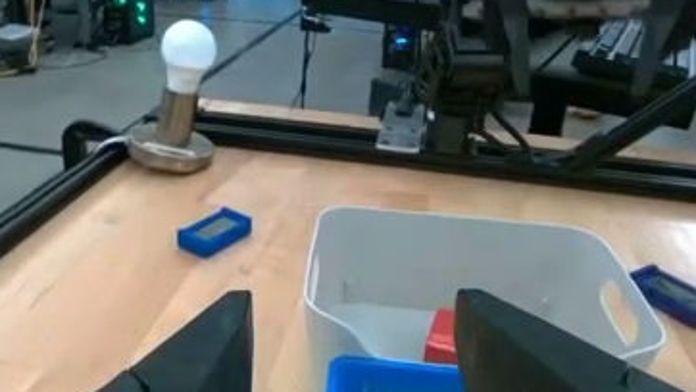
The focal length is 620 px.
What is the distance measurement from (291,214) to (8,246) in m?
0.254

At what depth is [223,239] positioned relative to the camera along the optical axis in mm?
535

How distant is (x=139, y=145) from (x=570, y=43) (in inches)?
25.74

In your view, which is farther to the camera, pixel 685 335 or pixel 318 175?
pixel 318 175

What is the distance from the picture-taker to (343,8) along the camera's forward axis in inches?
45.82

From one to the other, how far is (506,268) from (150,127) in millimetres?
433

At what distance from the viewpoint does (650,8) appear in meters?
0.423

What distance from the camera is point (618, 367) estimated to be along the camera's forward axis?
76 mm

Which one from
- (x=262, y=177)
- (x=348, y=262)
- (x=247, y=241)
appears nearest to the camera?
(x=348, y=262)

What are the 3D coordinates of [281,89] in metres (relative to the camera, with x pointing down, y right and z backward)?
(-0.623, -0.396, -3.633)

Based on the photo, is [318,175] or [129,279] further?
[318,175]

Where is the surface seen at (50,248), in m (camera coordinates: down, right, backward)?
(0.045, -0.255, -0.512)

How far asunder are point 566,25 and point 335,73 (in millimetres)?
3269

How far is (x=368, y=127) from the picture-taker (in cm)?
83.4

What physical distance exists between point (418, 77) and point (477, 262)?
35.4 centimetres

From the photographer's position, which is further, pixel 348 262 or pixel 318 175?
pixel 318 175

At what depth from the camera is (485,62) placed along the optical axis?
69.5cm

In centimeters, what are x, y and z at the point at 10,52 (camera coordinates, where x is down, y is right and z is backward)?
(-93.3, -219.5, -386.3)

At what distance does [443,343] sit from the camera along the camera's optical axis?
40.2 cm

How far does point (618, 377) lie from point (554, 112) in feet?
3.186

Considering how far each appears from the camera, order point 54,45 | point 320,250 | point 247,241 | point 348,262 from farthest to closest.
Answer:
point 54,45 > point 247,241 > point 348,262 > point 320,250

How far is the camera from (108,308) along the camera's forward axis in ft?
1.461

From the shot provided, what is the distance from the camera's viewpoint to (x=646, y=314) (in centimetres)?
36.0
